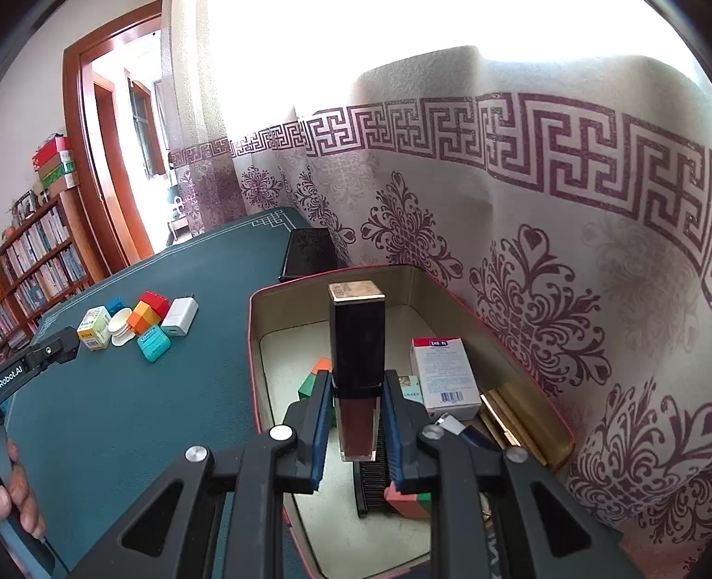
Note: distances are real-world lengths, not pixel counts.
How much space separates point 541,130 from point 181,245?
0.665 m

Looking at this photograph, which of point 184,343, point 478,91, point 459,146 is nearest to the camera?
point 478,91

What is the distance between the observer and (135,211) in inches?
77.85

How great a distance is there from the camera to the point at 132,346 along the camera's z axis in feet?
0.973

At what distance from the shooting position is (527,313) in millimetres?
155

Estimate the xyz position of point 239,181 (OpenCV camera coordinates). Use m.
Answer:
(-0.312, -0.294, 0.674)

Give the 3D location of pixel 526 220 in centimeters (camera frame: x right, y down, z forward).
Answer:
(9.0, -3.8, 12.8)

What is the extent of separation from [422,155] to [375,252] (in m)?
0.154

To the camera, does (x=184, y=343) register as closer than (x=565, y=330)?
No

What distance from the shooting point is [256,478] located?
5.5 centimetres

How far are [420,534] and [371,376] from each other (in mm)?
131

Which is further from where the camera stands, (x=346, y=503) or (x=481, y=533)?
(x=346, y=503)

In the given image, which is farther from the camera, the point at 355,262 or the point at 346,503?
the point at 355,262

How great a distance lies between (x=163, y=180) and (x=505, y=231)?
15.574 feet

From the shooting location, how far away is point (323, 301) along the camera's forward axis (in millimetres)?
289

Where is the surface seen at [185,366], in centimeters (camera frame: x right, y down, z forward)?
(-19.1, 8.3, 26.4)

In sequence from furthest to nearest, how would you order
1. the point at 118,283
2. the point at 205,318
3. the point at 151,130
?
1. the point at 151,130
2. the point at 118,283
3. the point at 205,318

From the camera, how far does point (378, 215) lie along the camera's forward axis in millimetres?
316

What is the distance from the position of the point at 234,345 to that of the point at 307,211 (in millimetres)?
312

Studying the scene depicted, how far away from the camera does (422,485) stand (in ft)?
0.198

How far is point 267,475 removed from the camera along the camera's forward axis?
0.057 meters

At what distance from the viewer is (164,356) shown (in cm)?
27.8

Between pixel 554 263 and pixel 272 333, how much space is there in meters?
0.258
